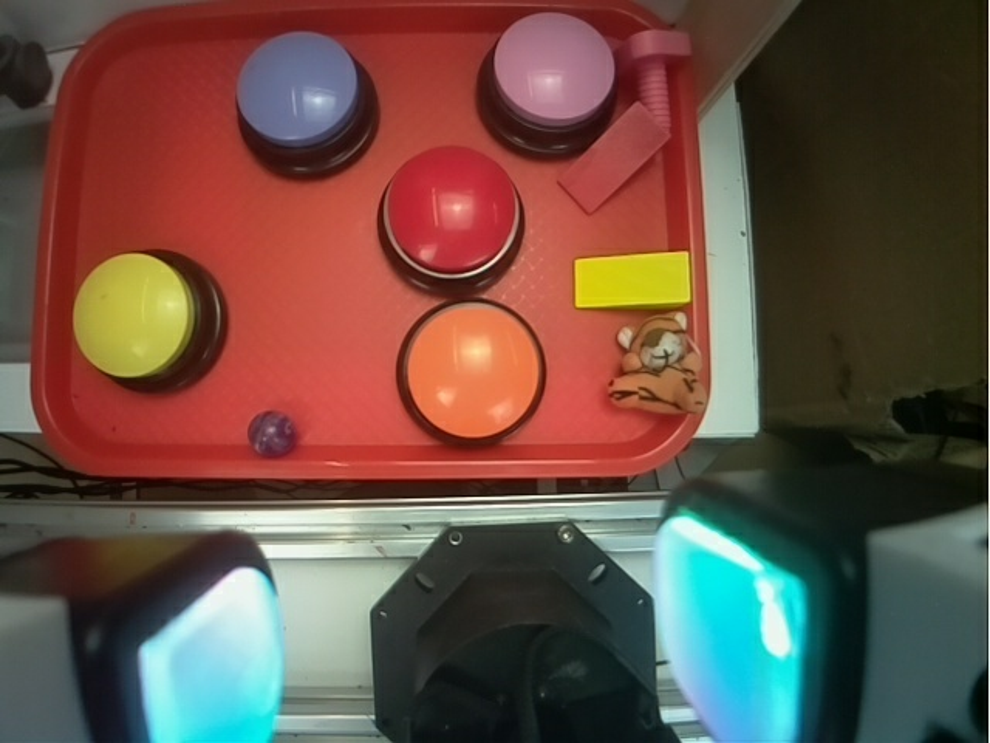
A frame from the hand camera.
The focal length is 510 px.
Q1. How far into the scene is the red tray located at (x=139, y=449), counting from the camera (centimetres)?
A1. Approximately 30.3 centimetres.

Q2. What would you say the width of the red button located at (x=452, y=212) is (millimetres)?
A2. About 81 millimetres.

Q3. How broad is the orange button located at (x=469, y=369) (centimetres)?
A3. I'd put it at 8.3 centimetres.

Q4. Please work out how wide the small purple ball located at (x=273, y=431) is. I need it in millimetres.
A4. Around 26 millimetres across.

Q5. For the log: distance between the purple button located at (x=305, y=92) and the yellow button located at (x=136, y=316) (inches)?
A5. Around 6.3 inches, point to point.

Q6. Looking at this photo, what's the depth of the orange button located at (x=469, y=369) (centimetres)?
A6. Its depth is about 28.3 centimetres.

